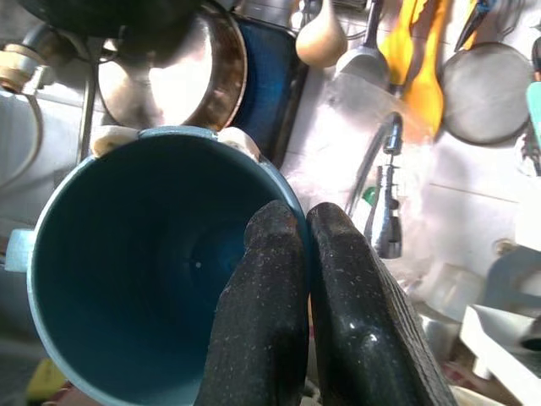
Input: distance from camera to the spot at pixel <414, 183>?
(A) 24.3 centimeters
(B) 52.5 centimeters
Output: B
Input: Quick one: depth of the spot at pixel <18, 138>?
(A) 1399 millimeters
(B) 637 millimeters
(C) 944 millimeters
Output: B
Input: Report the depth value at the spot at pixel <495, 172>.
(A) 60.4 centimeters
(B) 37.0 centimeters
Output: A
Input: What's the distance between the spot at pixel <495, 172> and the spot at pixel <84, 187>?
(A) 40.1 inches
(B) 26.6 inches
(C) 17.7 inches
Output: B
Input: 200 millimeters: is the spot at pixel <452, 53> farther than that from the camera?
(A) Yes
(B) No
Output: A
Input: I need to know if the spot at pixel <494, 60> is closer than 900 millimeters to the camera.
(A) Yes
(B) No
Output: A
